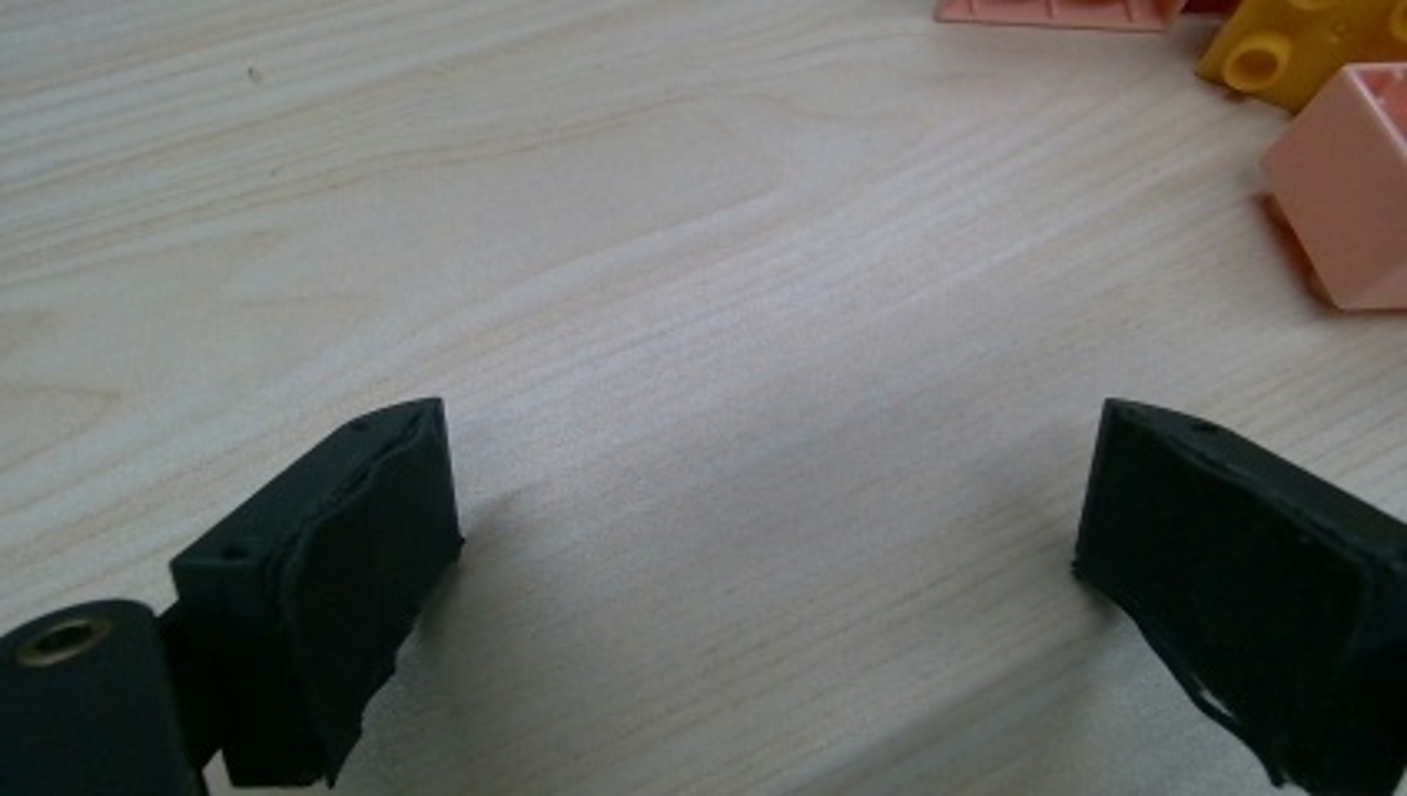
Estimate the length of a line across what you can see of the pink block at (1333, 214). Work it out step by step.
Actual size ≈ 3.4 cm
Opposite edges: (1333, 77), (1333, 303)
Size in pixels = 303 - 77 = 226 px
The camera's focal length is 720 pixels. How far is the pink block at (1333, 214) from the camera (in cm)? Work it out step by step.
Depth = focal length * actual size / size in pixels = 720 * 3.4 / 226 = 10.8 cm
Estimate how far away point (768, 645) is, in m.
0.094
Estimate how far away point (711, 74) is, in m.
0.145
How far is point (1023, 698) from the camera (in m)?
0.091
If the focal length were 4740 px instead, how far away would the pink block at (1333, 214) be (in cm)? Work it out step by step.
Depth = focal length * actual size / size in pixels = 4740 * 3.4 / 226 = 71.3 cm
